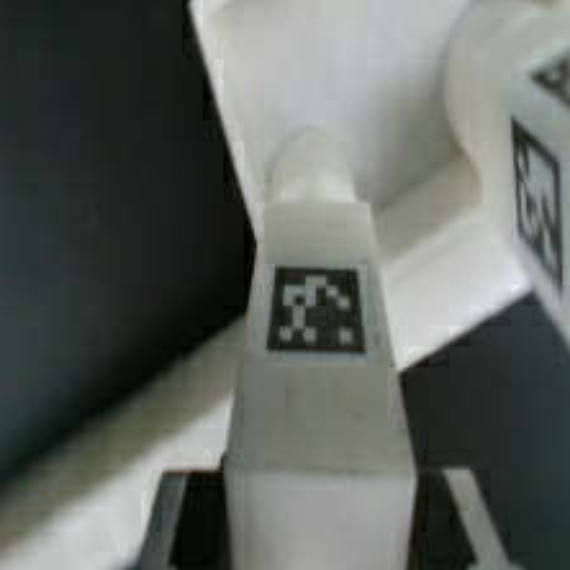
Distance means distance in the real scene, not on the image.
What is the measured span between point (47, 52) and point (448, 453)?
190mm

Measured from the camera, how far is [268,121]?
147mm

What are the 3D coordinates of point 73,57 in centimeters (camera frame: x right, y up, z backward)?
(-7.4, 4.5, -14.2)

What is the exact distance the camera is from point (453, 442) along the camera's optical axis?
190 millimetres

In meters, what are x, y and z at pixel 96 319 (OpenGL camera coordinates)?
(-0.078, -0.008, -0.169)

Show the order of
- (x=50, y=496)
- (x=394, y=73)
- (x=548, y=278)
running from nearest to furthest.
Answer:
(x=548, y=278) < (x=394, y=73) < (x=50, y=496)

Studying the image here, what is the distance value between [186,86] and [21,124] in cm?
6.1

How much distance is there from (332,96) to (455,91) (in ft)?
0.135

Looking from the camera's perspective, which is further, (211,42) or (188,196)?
(188,196)

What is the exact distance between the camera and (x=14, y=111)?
0.147 meters

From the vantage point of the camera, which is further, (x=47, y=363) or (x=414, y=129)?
(x=47, y=363)

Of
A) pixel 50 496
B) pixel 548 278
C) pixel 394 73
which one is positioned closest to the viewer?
pixel 548 278

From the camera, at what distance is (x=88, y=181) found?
15.4 centimetres

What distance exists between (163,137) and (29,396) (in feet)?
0.305

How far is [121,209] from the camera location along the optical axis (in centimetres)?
15.7

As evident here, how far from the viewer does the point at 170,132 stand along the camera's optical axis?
14.9 cm

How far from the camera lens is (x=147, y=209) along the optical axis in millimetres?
157

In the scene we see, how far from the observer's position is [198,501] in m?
0.078

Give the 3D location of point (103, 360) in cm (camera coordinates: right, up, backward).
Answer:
(-7.7, -1.8, -17.5)

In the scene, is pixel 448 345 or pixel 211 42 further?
pixel 448 345

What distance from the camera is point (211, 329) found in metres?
0.171

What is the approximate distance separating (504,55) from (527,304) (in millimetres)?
85

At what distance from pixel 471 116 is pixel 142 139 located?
11.3 centimetres
